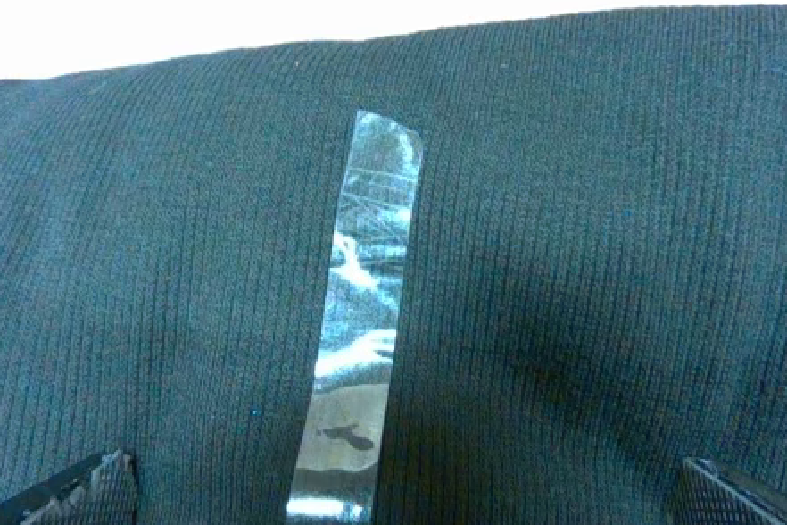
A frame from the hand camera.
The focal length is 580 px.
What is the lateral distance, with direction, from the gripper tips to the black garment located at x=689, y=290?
5.1 centimeters right
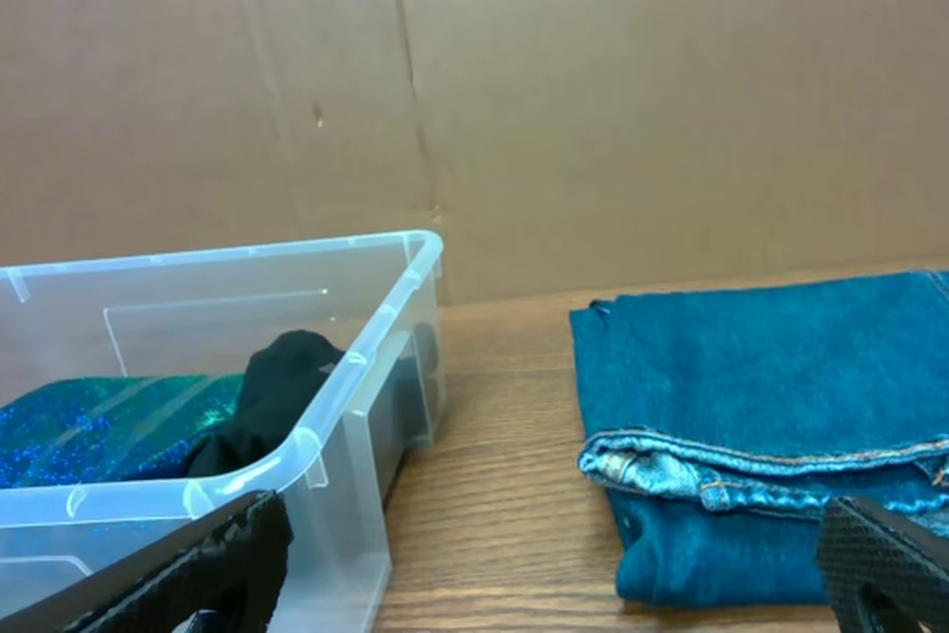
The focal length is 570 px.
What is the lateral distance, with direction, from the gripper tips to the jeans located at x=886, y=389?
19.5 centimeters right
